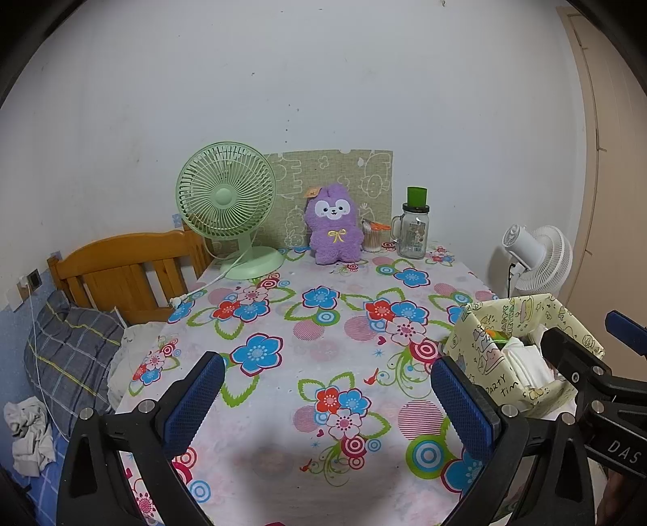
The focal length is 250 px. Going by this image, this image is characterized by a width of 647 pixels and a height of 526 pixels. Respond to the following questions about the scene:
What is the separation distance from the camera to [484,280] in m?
0.874

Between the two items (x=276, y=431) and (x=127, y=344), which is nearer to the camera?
(x=276, y=431)

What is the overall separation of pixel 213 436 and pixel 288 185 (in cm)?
63.3

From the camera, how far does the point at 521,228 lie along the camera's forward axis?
614 millimetres

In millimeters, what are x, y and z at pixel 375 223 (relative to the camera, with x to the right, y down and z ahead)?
(134, -161, 658)

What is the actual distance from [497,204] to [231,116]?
3.042 ft

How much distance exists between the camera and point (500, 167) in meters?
0.654

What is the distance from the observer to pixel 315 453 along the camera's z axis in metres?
0.226

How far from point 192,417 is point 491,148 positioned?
97.3 cm

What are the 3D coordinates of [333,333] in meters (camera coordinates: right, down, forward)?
(0.011, 0.083, 0.405)

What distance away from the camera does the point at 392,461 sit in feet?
0.690

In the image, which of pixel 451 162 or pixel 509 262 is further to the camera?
pixel 509 262

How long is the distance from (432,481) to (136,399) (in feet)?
1.341

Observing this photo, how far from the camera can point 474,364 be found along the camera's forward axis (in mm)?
243

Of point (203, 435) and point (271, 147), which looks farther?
point (271, 147)

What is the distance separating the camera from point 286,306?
0.479 m

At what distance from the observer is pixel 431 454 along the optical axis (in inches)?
8.21

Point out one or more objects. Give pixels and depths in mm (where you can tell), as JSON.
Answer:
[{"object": "purple plush toy", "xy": [334, 225], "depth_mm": 612}, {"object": "green cap", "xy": [417, 197], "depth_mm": 573}, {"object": "green patterned board", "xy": [336, 170], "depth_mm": 658}, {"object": "green desk fan", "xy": [227, 194], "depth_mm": 444}, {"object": "plaid pillow", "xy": [69, 348]}, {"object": "flowered tablecloth", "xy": [324, 348], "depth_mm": 375}]
